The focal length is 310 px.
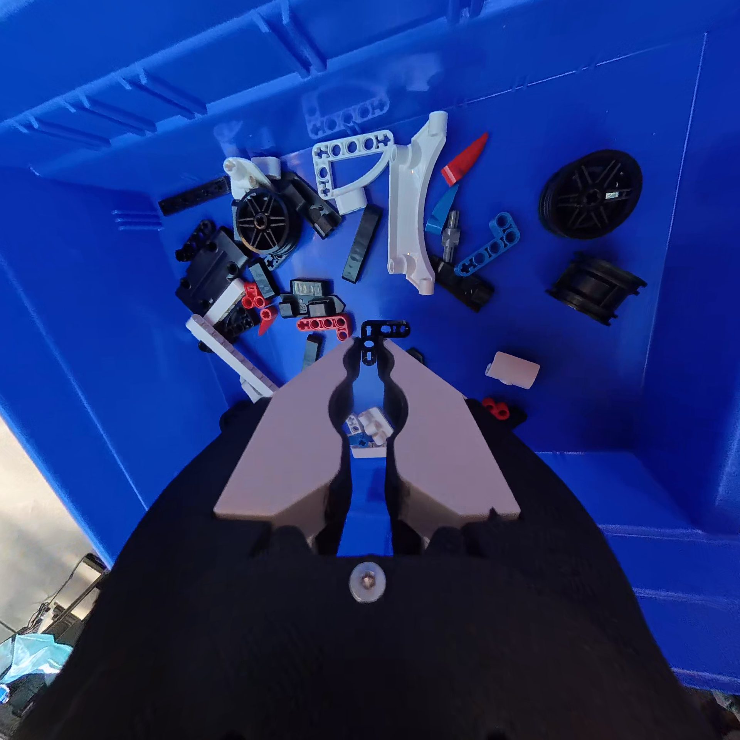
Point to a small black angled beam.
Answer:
(385,330)

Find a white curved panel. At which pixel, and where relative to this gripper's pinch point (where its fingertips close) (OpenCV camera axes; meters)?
(412,208), offset (0.021, -0.063, -0.003)

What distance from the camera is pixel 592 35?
0.335ft

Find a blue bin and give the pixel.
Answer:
(601, 100)

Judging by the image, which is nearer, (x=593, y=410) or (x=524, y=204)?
(x=524, y=204)

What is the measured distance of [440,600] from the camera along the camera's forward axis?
0.158 feet

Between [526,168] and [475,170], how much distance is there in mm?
21

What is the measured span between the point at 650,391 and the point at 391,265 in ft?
0.482

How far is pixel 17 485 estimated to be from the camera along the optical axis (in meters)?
1.815

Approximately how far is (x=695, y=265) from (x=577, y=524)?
0.427 ft

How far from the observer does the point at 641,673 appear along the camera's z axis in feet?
0.145

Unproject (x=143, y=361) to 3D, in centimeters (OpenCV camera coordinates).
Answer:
(-12.9, -0.5, 17.8)

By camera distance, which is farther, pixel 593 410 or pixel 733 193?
pixel 593 410

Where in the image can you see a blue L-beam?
(490, 246)

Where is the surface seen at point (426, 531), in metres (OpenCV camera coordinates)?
(0.013, 0.037, 0.071)

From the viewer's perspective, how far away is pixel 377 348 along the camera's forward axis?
5.34 inches

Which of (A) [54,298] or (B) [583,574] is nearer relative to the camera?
(B) [583,574]

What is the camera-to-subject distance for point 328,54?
94 mm

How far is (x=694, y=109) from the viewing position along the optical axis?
4.62 inches

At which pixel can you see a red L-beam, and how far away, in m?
(324, 323), 0.182 m

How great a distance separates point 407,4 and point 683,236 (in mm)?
135

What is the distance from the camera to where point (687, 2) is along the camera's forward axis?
9.4 centimetres
